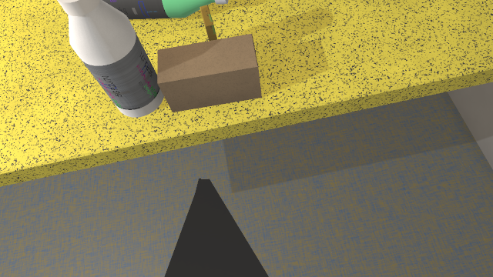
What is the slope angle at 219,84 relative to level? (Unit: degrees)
90

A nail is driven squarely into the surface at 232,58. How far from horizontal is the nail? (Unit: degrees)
90

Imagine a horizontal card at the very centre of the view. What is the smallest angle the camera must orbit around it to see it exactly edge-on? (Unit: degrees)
60

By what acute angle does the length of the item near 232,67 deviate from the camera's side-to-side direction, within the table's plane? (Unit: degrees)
7

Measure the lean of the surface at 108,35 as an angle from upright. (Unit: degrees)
27

